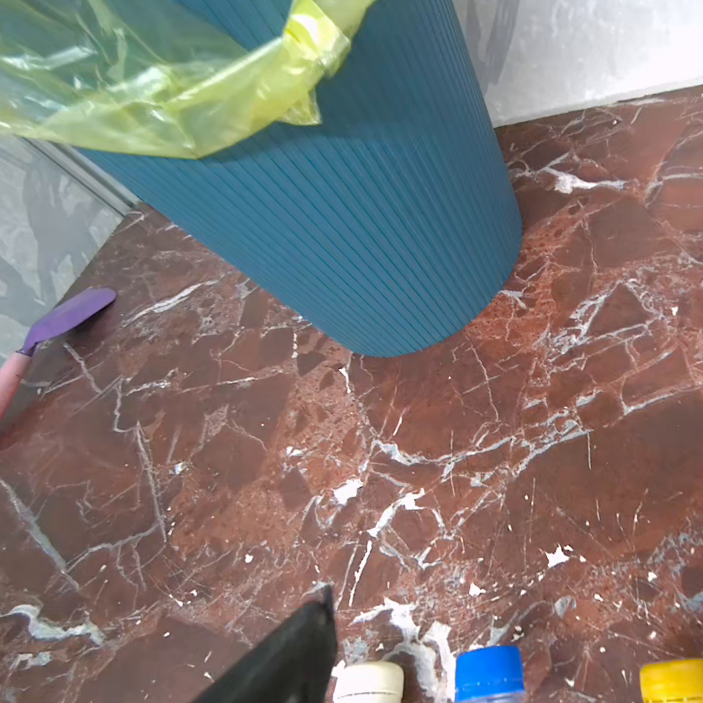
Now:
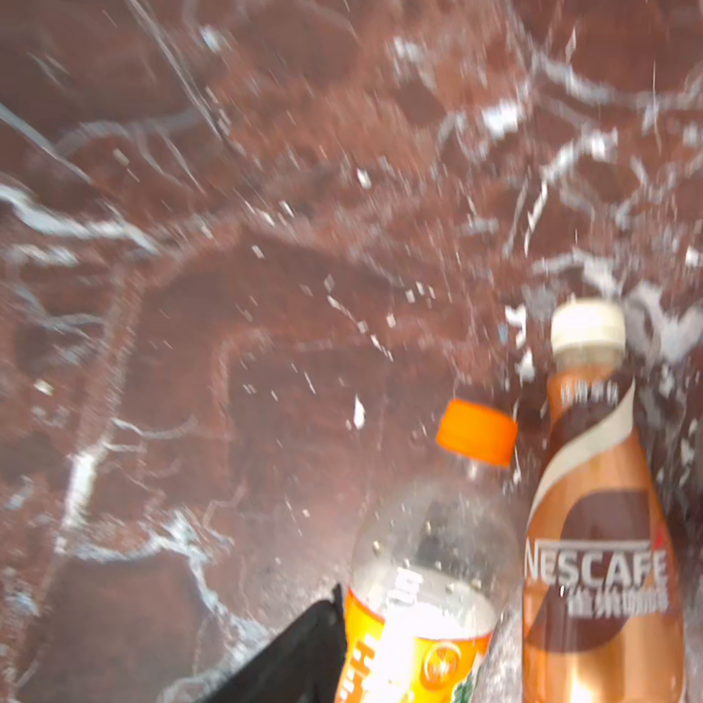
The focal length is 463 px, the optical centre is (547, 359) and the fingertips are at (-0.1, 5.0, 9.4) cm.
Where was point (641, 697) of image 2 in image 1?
out of view
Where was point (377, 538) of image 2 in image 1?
out of view
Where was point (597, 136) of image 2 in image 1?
[409, 495]
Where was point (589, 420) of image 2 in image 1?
out of view
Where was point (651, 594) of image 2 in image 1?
out of view
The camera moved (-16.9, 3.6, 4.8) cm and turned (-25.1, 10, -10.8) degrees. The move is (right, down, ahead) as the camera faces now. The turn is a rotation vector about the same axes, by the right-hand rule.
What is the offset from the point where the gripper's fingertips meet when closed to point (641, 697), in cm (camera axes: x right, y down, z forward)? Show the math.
Match in image 1: out of view, so can't triangulate
Depth by eye ≈ 14.1 cm
Right of the camera ≈ 2.9 cm
Down from the camera ≈ 9.7 cm
From the fingertips = (right, down, depth) - fingertips = (2.9, 9.7, 14.1) - (-0.1, 5.0, 9.4) = (3.0, 4.7, 4.7) cm
Would the fingertips close on that exact spot? no
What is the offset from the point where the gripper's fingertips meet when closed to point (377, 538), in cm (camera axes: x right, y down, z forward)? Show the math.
Match in image 1: out of view, so can't triangulate
Depth by eye ≈ 16.8 cm
Right of the camera ≈ -6.2 cm
Down from the camera ≈ 6.1 cm
From the fingertips = (right, down, depth) - fingertips = (-6.2, 6.1, 16.8) - (-0.1, 5.0, 9.4) = (-6.1, 1.1, 7.4) cm
Would the fingertips close on that exact spot? no
